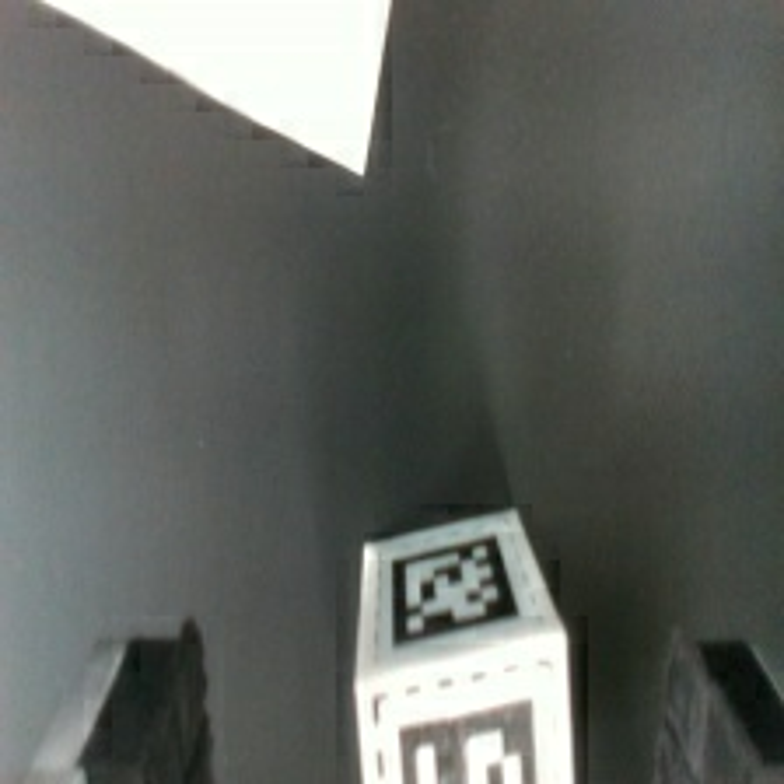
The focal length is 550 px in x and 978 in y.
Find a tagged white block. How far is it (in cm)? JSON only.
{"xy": [463, 659], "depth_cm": 8.0}
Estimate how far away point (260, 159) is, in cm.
10.2
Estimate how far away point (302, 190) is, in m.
0.103
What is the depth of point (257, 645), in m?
0.112
